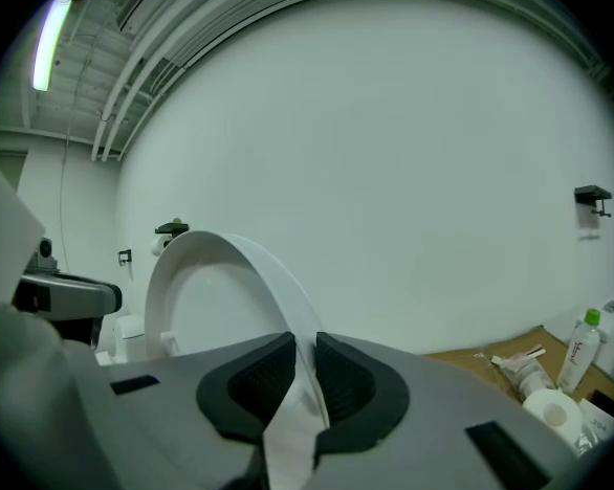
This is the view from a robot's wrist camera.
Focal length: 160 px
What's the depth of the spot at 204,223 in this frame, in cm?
Approximately 54.8 cm.
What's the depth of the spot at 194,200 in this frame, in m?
Its depth is about 0.573 m.
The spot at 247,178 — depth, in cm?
Looks like 47.4 cm.
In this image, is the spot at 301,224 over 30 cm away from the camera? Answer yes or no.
Yes
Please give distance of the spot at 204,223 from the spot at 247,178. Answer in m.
Approximately 0.253 m.
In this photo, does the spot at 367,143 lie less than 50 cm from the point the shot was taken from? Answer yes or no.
Yes
